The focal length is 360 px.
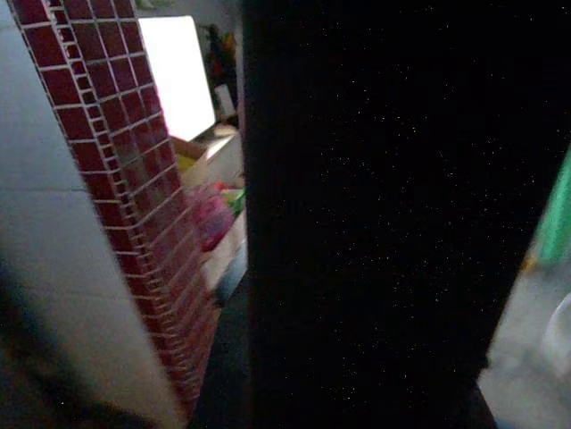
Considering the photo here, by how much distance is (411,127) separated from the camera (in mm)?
60

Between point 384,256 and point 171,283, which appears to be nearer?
point 384,256

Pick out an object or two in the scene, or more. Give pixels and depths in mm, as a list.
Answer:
- red-tiled column [117,197]: 535 mm

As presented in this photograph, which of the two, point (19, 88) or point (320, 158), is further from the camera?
point (19, 88)

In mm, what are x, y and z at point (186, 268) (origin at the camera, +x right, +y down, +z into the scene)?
(-197, 112, 723)

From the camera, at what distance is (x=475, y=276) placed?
66 mm

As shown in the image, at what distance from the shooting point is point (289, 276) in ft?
0.218

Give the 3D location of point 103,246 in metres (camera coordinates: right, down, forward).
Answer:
(-0.302, 0.056, 0.602)

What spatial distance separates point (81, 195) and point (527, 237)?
0.600m

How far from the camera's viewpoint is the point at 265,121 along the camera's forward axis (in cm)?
6.0

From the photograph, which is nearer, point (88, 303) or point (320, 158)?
point (320, 158)

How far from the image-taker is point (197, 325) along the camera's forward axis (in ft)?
2.535

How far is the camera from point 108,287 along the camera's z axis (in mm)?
661

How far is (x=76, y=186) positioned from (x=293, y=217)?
575 millimetres

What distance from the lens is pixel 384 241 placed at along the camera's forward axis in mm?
65

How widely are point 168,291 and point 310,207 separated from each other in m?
0.655

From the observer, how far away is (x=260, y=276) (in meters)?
0.066

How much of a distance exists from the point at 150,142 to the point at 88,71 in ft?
0.492
